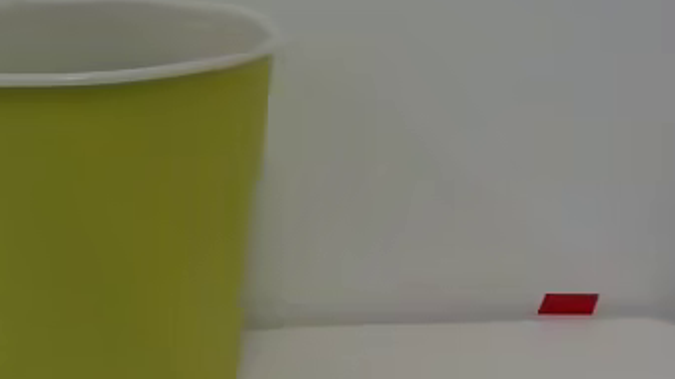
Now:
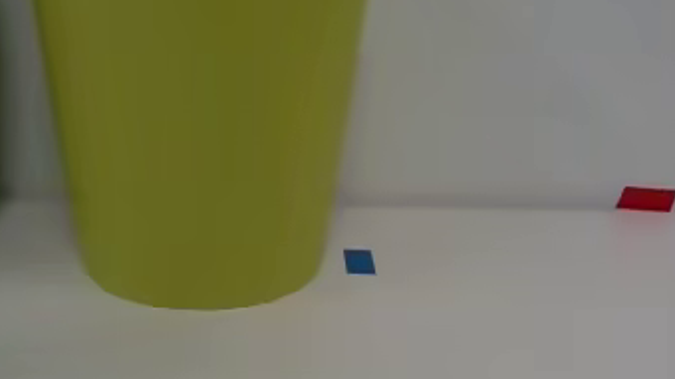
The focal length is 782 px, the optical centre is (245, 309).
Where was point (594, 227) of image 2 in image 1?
[515, 343]
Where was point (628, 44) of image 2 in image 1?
[542, 160]
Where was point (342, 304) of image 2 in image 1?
out of view
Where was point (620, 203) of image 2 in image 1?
[542, 309]
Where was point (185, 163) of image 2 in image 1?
[70, 366]
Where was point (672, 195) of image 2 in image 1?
[593, 298]
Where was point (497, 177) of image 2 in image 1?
[416, 291]
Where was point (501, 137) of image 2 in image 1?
[418, 253]
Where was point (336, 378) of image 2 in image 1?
out of view
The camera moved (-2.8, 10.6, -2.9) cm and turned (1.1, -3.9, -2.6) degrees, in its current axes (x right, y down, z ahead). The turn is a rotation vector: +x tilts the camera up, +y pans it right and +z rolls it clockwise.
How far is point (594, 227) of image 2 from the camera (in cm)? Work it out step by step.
Match in image 1: (515, 343)
Lens distortion: small
With the camera's turn undone = (515, 343) rotated by (-1.1, 3.9, 2.6) degrees = (574, 373)
Parallax in y = 373 - 227 = 146 px
Pixels from centre = 373 - 309 = 64 px
Depth = (focal length * move down - pixels from centre * move ahead) / parallax = (782 * 10.6 - 64 * (-2.9)) / 146 = (8289.2 - (-185.6)) / 146 = 8474.8 / 146 = 58.0 cm
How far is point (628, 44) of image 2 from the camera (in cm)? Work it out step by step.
Match in image 1: (542, 160)
Lens distortion: small
With the camera's turn undone = (542, 160) rotated by (-1.1, 3.9, 2.6) degrees = (610, 187)
Parallax in y = 187 - 44 = 143 px
Pixels from centre = 187 - 309 = -122 px
Depth = (focal length * move down - pixels from centre * move ahead) / parallax = (782 * 10.6 - (-122) * (-2.9)) / 143 = (8289.2 - 353.8) / 143 = 7935.4 / 143 = 55.5 cm
